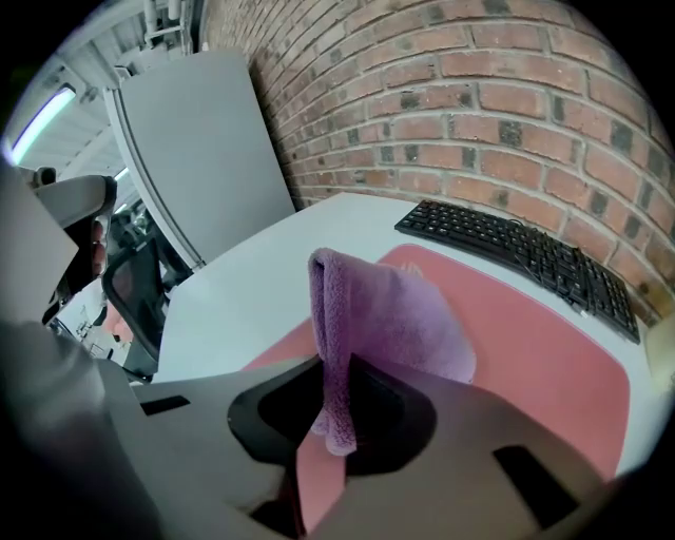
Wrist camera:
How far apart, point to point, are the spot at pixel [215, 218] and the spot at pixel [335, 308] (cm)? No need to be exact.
~70 centimetres
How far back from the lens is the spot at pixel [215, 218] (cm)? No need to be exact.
~53 centimetres
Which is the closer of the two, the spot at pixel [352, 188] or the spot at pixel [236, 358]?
the spot at pixel [236, 358]
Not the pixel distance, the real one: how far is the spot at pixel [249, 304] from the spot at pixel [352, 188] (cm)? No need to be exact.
~46 centimetres
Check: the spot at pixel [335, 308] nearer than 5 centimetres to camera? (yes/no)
no
